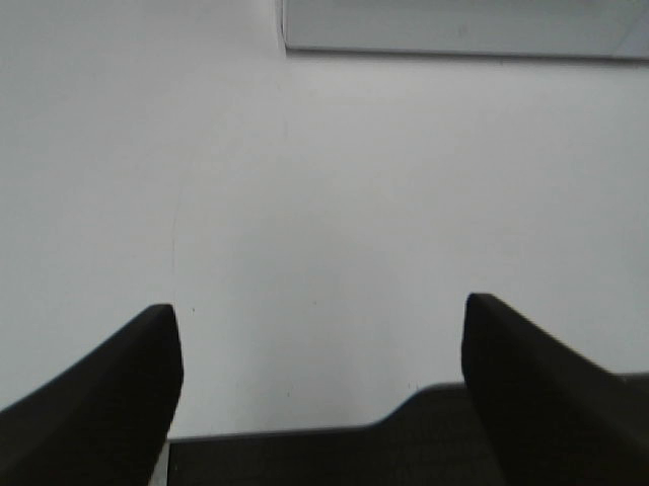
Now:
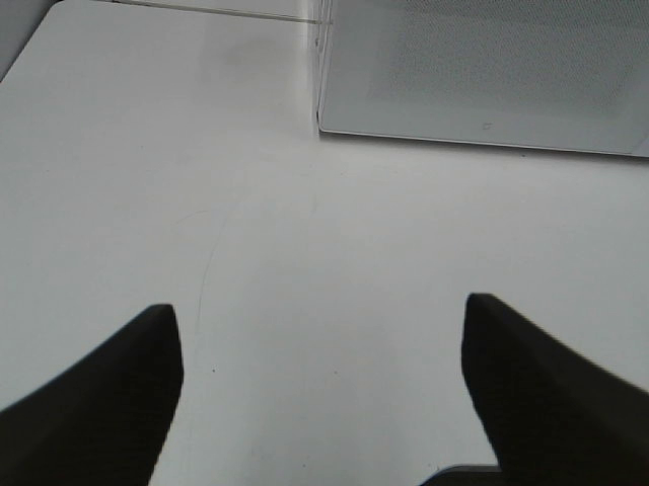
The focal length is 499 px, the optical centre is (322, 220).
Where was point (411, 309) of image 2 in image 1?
[379, 225]
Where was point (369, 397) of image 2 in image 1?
[339, 316]
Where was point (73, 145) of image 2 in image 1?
[0, 67]
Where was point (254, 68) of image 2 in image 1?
out of view
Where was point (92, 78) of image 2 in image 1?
out of view
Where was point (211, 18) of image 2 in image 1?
out of view
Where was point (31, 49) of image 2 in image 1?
out of view
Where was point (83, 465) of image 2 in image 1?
on the gripper
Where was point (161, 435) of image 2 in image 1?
on the gripper
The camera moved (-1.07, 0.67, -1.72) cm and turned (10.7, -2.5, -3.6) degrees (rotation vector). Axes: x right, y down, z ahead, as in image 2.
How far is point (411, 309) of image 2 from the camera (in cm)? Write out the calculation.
In image 1: (379, 225)
Lens distortion: small
Without the rotation = (379, 225) rotated by (-10.7, 2.5, 3.6) degrees = (399, 324)
Disparity in y = 324 − 309 = 15 px
Pixels from centre = 324 − 220 = 104 px
Depth = (focal length × move down − pixels from centre × move ahead) / disparity = (499 × 0.67 − 104 × (-1.72)) / 15 = (334.33 − (-178.88)) / 15 = 513.21 / 15 = 34.2 cm
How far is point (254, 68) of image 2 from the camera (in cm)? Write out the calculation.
In image 1: out of view, so can't triangulate
Estimated depth ≈ 49.5 cm
